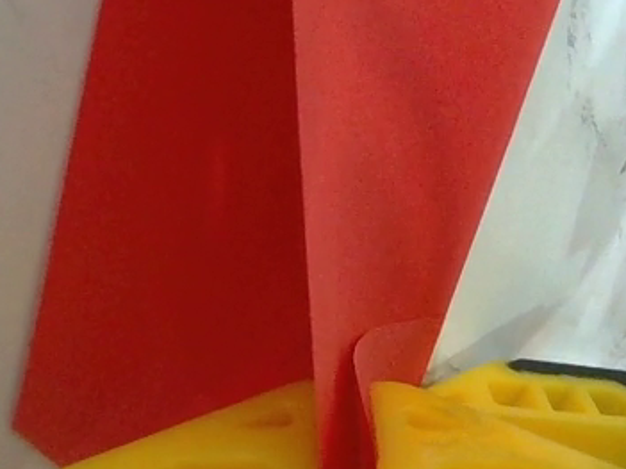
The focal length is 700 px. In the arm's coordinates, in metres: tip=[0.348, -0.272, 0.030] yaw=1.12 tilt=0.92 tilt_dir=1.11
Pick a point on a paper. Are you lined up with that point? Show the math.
Paper: at (313, 98)
Going straight down, the gripper lands at: (295, 383)
Gap right in the image ~ 0.007 m
Gap up in the image ~ 0.041 m
Image right, in the arm's axes = (cos(yaw), sin(yaw)) = (cos(1.12), sin(1.12)) = (0.436, 0.900)
Image up, in the arm's axes = (-sin(yaw), cos(yaw)) = (-0.900, 0.436)
Move = gap right * image right + gap up * image up = 0.007 * (0.436, 0.900) + 0.041 * (-0.900, 0.436) = (-0.034, 0.024) m
Goal = tip + move = (0.348, -0.272) + (-0.034, 0.024) = (0.314, -0.248) m
Distance to move = sqrt((-0.034)**2 + 0.024**2) = 0.042 m
Lined up (within 0.02 m)? 0.042 >= 0.02, so no
